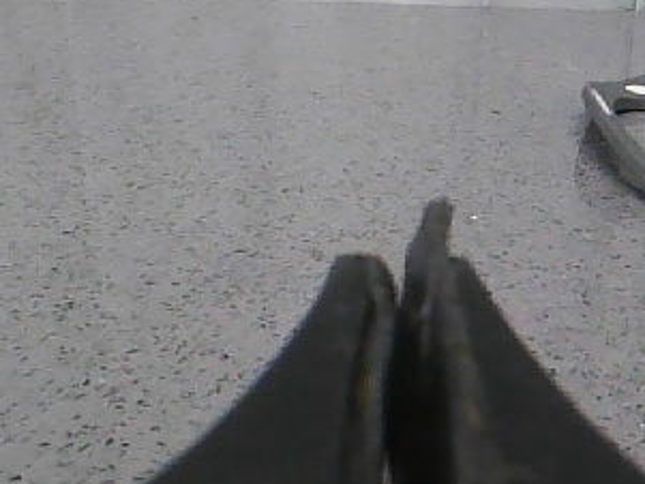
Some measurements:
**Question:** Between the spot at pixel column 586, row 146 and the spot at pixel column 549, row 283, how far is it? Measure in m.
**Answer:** 0.148 m

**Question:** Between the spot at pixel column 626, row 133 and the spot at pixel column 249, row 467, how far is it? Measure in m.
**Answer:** 0.419 m

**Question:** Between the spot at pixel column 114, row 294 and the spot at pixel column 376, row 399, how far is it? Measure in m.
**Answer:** 0.277 m

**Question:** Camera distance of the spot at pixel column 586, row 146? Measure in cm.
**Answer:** 49.6 cm

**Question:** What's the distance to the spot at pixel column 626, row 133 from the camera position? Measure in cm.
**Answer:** 46.7 cm

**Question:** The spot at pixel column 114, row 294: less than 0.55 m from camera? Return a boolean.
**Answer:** True

